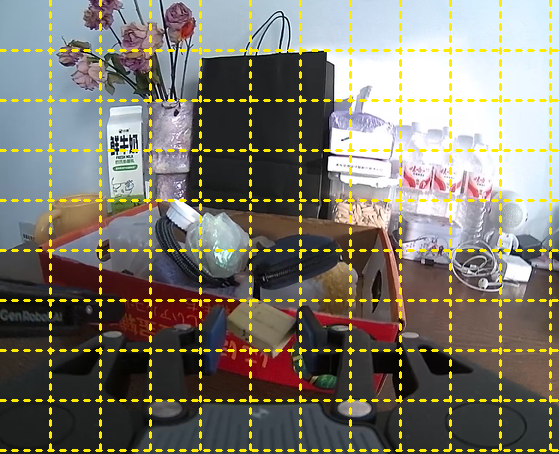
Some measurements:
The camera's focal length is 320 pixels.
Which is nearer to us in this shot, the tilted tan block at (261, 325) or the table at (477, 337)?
tilted tan block
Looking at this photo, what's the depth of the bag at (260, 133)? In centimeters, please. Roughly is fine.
55
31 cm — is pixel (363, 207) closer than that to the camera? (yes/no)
No
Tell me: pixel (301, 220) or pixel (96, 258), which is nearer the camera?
pixel (96, 258)
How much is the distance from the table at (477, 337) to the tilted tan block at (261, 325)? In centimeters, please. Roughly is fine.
28
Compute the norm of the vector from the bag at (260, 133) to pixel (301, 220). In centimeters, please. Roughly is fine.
22
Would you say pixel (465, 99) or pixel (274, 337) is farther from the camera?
pixel (465, 99)
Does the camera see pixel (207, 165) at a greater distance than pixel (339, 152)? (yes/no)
Yes
